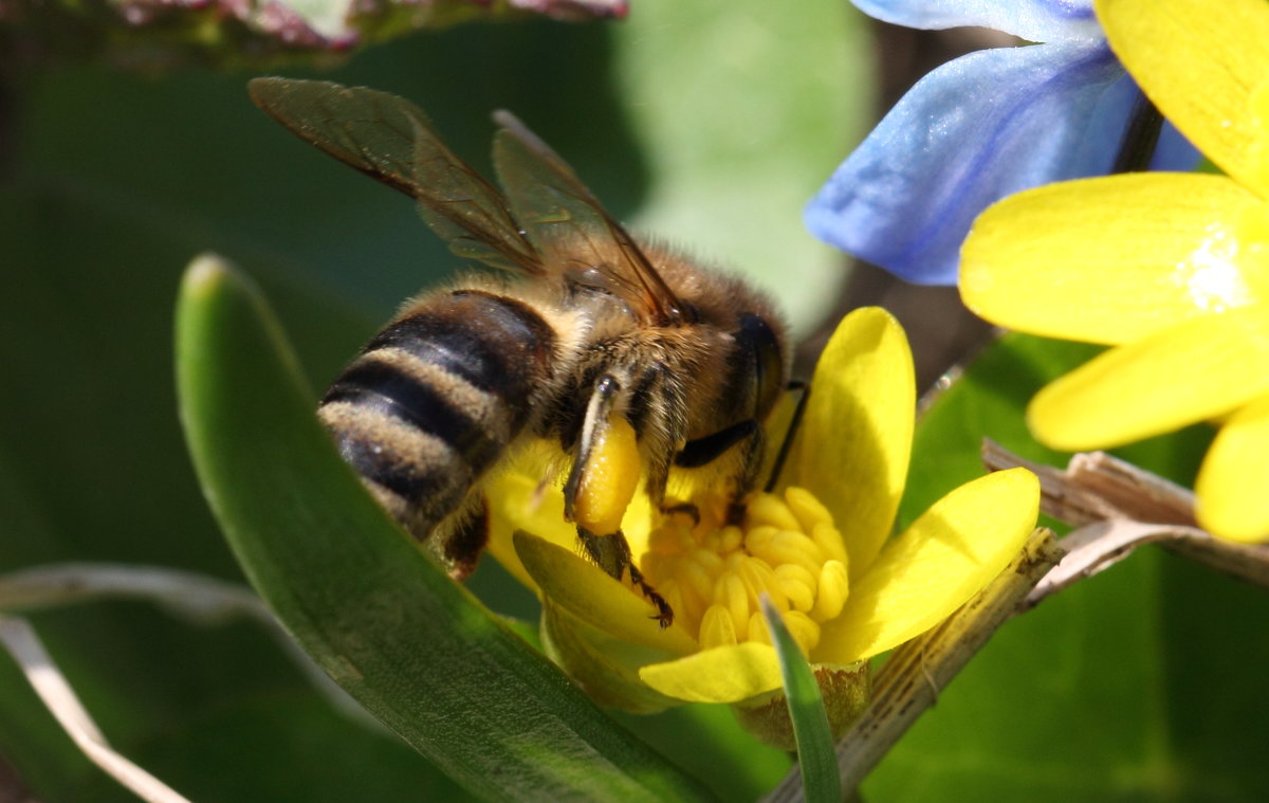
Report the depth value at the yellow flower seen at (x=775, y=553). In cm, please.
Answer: The depth is 5.7 centimetres.
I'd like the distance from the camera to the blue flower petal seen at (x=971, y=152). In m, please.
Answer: The blue flower petal seen at (x=971, y=152) sits about 0.060 metres away.
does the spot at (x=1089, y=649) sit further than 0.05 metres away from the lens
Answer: yes
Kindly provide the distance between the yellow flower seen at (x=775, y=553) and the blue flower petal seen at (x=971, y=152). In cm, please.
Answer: approx 1.2 centimetres
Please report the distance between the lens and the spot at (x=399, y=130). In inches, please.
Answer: Looks like 2.3 inches.
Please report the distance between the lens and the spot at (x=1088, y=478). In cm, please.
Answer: Somewhere near 6.0 centimetres.
